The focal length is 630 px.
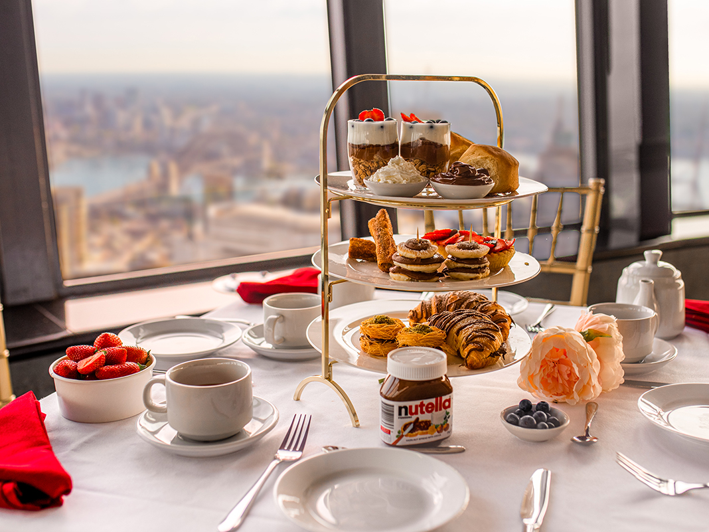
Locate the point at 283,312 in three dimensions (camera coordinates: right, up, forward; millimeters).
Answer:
(-137, -89, 1218)

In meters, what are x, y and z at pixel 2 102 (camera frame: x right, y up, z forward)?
(-1.05, 0.49, 1.92)

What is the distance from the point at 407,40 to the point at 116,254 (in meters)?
1.43

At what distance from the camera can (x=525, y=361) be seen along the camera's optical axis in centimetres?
99

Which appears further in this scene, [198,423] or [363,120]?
[363,120]

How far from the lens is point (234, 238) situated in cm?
249

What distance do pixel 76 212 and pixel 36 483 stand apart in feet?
5.23

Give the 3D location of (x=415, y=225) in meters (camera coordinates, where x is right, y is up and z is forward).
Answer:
(0.26, 0.17, 2.72)

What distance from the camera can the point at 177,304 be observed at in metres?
2.22

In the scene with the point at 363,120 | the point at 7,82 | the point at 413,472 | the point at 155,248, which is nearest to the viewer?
the point at 413,472

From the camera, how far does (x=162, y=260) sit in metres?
2.36

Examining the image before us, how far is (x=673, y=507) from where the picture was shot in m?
0.72

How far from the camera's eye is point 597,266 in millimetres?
2809

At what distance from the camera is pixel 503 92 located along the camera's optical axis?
2.89 meters

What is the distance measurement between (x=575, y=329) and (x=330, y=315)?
454 millimetres

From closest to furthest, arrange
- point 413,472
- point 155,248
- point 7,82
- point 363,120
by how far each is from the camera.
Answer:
point 413,472 → point 363,120 → point 7,82 → point 155,248

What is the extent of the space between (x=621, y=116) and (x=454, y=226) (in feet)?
3.05

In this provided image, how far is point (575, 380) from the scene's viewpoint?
0.95m

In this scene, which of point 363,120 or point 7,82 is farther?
point 7,82

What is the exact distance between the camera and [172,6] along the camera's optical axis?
2.25 meters

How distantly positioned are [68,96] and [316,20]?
0.96m

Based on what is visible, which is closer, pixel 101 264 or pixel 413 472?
pixel 413 472

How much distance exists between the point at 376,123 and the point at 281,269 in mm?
1553
